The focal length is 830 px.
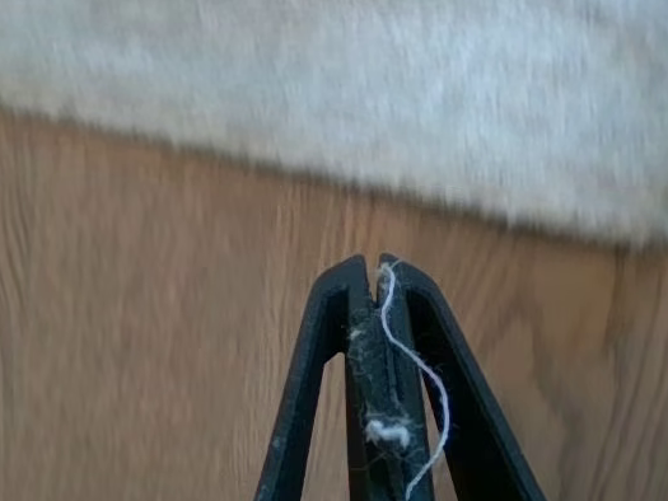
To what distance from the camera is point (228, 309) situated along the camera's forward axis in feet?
1.522

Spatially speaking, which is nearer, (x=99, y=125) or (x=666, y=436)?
(x=99, y=125)

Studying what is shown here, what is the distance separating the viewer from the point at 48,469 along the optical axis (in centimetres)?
49.7

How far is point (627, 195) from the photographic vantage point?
0.403 m

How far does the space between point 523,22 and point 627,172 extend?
0.085 meters

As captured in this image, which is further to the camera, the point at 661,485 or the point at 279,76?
the point at 661,485

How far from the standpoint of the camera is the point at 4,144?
43.5cm

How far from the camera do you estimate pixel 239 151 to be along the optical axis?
420mm

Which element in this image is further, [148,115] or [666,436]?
[666,436]

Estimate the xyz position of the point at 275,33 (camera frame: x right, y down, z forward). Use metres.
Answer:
(-0.029, -0.103, 0.407)

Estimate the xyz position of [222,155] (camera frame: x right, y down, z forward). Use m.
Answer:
(-0.059, -0.049, 0.437)

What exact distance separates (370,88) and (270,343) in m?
0.155

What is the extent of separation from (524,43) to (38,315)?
296 millimetres

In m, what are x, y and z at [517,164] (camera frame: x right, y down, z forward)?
(0.086, -0.040, 0.400)

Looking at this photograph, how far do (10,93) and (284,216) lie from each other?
0.151m

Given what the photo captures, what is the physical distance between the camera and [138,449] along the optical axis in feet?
1.614

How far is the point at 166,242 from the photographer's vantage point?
0.452 meters

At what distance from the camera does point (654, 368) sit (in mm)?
474

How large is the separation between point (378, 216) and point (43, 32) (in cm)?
19.1

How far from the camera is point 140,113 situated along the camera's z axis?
41.9 cm

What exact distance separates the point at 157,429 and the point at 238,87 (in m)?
0.210
